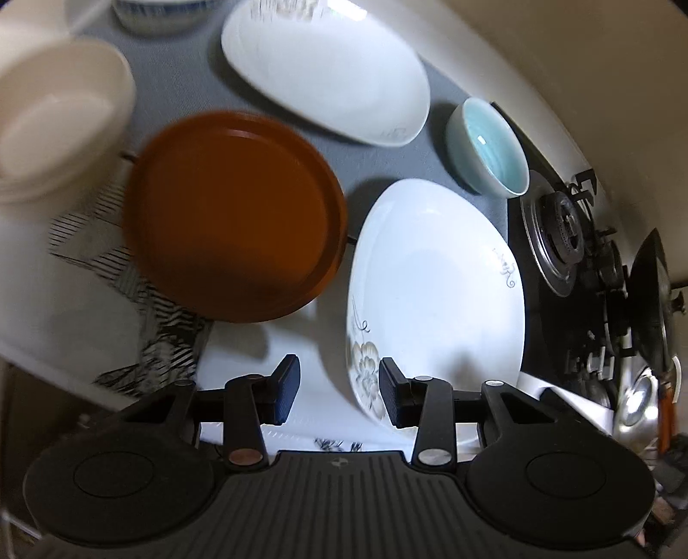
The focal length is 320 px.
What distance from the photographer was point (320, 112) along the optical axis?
0.716 feet

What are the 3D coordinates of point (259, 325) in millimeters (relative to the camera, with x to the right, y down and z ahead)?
(-51, 21, 191)

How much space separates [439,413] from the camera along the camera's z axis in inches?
3.17

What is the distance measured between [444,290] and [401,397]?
7.66 inches

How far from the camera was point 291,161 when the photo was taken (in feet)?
0.706

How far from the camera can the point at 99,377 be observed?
0.135 metres

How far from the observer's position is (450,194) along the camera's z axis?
26.6cm

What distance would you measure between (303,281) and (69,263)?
0.149 meters

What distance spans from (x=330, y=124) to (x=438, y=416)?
0.214m

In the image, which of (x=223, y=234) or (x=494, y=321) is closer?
(x=223, y=234)

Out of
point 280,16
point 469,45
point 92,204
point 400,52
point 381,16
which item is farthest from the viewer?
point 469,45

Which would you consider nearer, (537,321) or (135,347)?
(135,347)

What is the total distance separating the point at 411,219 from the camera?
9.83 inches

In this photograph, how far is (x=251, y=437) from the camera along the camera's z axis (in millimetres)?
69

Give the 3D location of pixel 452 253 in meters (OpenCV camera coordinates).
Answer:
(0.099, -0.033, 0.284)

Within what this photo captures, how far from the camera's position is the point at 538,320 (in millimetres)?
375

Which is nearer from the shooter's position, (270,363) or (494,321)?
(270,363)

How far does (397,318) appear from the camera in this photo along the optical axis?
0.249 meters

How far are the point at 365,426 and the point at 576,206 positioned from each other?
0.650 m

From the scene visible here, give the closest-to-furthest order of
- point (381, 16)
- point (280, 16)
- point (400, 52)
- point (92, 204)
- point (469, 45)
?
point (92, 204)
point (280, 16)
point (400, 52)
point (381, 16)
point (469, 45)

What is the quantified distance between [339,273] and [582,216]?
0.649m

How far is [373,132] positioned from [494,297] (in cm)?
19.8

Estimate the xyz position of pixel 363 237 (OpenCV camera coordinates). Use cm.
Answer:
(1.3, -3.3, 20.7)
